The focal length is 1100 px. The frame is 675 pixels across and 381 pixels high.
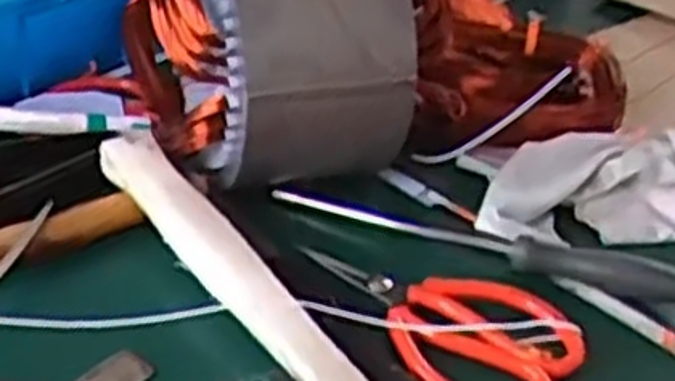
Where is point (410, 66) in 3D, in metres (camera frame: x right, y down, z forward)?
(0.040, -0.068, 0.612)

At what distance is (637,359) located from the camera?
0.588 meters

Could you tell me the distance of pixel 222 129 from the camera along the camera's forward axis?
608 mm

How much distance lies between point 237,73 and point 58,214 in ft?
0.415

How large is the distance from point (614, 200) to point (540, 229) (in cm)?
5.5

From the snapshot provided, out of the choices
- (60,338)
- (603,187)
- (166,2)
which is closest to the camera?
(60,338)

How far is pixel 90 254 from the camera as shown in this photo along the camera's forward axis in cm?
59.6

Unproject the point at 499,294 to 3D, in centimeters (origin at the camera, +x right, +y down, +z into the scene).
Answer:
(8.7, 5.6, 60.0)

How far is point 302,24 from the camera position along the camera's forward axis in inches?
23.26

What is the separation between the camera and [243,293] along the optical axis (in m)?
0.566

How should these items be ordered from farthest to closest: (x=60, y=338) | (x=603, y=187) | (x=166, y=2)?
(x=603, y=187) > (x=166, y=2) > (x=60, y=338)

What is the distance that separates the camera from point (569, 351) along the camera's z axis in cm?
58.2

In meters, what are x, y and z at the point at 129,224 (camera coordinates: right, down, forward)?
(-0.114, 0.019, 0.602)

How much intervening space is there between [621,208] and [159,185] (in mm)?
286

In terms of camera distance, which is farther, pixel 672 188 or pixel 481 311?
pixel 672 188

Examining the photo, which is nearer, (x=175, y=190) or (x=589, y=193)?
(x=175, y=190)

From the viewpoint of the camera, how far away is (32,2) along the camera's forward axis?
0.678 m

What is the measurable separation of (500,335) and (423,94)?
149mm

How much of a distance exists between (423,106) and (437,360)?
0.159 metres

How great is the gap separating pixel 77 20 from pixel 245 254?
9.36 inches

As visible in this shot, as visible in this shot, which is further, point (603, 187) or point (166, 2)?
point (603, 187)

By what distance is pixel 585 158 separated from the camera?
0.691m

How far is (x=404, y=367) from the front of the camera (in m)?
0.553
